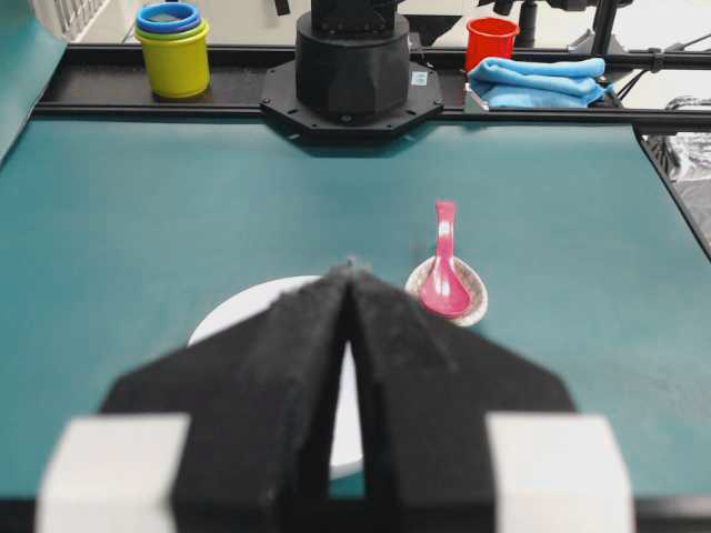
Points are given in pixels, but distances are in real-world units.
### I want to know how far point (593,191) is from point (87,312).
50.0 centimetres

### What distance separates point (593,191) from the camera?
72.3 centimetres

### Is point (406,426) nearer than 3 centimetres to the camera or not? Return a boolean.
False

### Estimate the distance from the camera to point (87,312).
56.3 centimetres

### Tell me the distance between the camera and point (293,148).
78.2 centimetres

### For point (161,40) and point (110,324), whose distance to the camera is larger?
Point (161,40)

### Distance of point (90,54) from the lens?
94.7 centimetres

### Give an estimate of the distance between point (110,324) and point (90,54).
53.6 centimetres

